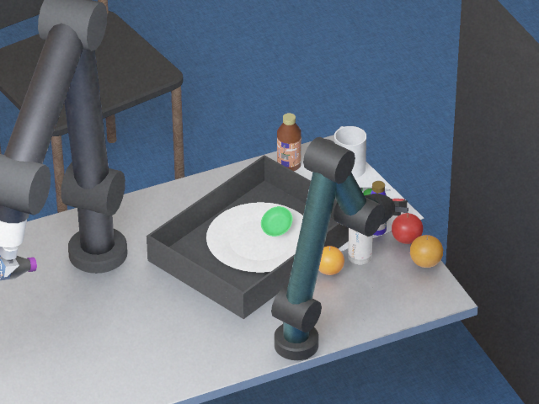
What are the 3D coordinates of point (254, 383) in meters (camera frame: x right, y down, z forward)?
(-0.032, 0.393, 4.677)

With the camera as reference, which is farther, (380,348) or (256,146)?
(256,146)

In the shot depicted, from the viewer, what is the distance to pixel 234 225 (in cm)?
504.2

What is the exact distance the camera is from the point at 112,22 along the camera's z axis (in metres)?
6.101

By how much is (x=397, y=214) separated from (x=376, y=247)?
9.08 inches

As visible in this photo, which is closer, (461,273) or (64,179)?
(64,179)

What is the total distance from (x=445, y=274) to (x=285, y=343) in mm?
455

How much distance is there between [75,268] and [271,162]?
1.785 feet

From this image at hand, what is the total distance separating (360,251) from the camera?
4.923 metres

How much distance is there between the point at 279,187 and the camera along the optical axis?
202.97 inches

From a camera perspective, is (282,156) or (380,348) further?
(380,348)

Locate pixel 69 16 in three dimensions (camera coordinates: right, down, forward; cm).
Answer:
(-41.5, -38.5, 447.3)

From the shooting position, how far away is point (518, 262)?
211.08 inches

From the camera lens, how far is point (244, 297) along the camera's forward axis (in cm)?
476.9

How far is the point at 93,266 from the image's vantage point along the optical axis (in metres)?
4.913

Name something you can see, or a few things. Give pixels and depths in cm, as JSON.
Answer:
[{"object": "bottle", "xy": [289, 143], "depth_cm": 515.7}]

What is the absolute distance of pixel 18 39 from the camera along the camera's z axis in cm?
683.6

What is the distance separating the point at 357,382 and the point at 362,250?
791 millimetres
